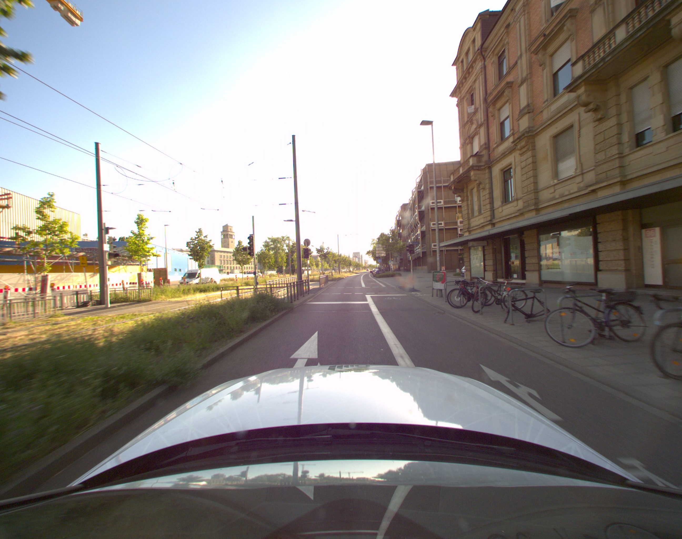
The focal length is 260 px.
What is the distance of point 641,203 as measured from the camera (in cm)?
870

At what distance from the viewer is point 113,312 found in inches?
468

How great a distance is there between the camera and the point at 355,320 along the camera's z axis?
24.9ft

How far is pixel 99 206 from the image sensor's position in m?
15.6

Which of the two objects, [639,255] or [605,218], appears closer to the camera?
[639,255]

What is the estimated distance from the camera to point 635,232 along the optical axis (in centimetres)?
942

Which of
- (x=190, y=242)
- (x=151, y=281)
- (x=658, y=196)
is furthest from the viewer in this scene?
(x=151, y=281)

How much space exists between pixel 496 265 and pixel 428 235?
33.2 m

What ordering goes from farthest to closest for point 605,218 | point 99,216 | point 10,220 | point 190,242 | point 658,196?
1. point 10,220
2. point 190,242
3. point 99,216
4. point 605,218
5. point 658,196

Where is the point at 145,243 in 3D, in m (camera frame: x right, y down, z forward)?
(-21.69, -2.62, 27.57)

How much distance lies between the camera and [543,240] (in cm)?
1351

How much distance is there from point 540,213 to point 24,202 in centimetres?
7735

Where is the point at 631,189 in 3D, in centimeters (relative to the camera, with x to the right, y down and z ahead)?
(860, -233, 768)

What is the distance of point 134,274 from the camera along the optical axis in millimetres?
30957

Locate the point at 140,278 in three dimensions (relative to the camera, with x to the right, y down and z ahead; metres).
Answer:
(-22.69, 1.17, 28.21)

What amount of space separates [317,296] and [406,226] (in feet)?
215

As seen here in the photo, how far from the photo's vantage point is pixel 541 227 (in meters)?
13.2

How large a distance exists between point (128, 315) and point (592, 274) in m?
19.5

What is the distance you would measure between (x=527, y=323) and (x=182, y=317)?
850cm

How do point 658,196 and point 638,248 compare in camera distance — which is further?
point 638,248

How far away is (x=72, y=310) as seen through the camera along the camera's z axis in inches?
499

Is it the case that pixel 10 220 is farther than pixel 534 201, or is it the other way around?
pixel 10 220

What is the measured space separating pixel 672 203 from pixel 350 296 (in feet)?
41.0
